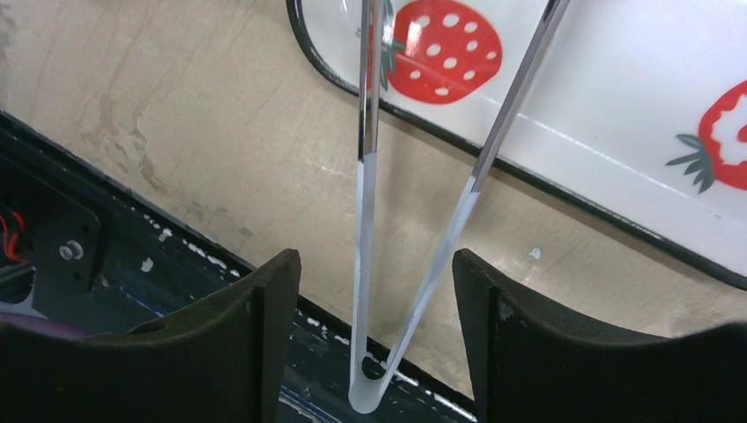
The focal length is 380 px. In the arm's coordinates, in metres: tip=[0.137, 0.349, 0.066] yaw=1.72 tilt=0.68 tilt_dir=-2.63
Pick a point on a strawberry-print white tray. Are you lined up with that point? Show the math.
Strawberry-print white tray: at (629, 131)
Going straight down, the gripper lands at: (406, 220)
Offset right in the image ~ 0.096 m
Offset up in the image ~ 0.046 m
Image right, in the arm's axes = (cos(yaw), sin(yaw)) = (cos(1.72), sin(1.72)) = (-0.149, 0.989)
Image up, in the arm's axes = (-sin(yaw), cos(yaw)) = (-0.989, -0.149)
Move = offset right * image right + offset up * image up = 0.096 * (-0.149, 0.989) + 0.046 * (-0.989, -0.149) = (-0.060, 0.088) m
Target = tip + move = (0.137, 0.349) + (-0.060, 0.088) = (0.077, 0.437) m
Distance to move = sqrt((-0.060)**2 + 0.088**2) = 0.107 m
Lined up (within 0.02 m)? 0.107 >= 0.02, so no
